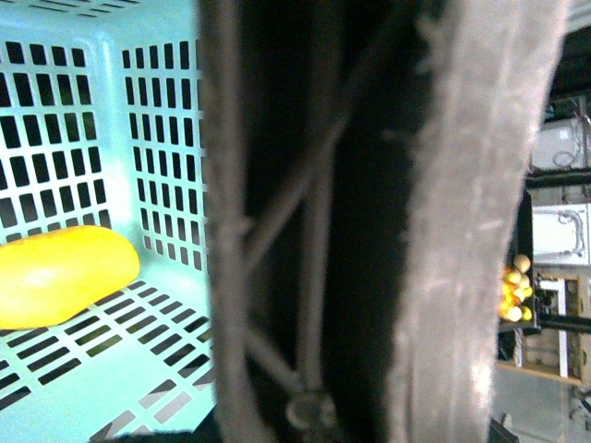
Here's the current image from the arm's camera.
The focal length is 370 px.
What's the range from the camera to pixel <90, 203>?
The scene depth at pixel <90, 203> is 0.304m.
Could you estimate how far pixel <84, 281> is from the camera?
From where the picture was taken, pixel <84, 281> is about 0.253m away.
In this picture, how far from the camera is pixel <199, 343>?
In this image, the depth of pixel <199, 343> is roughly 0.264m.
I want the one farther from the camera, pixel <30, 402> or pixel <148, 335>.
Comparing pixel <148, 335> and pixel <30, 402>, the more distant object is pixel <148, 335>.
Is pixel <132, 387> farther from the camera than pixel <114, 273>, or is it the other way around?
Comparing pixel <132, 387> with pixel <114, 273>, the object at greater depth is pixel <114, 273>.
Pixel <84, 281> is how far from pixel <148, 335>?
The straight-line distance between pixel <148, 335> and pixel <84, 281> is 0.059m.
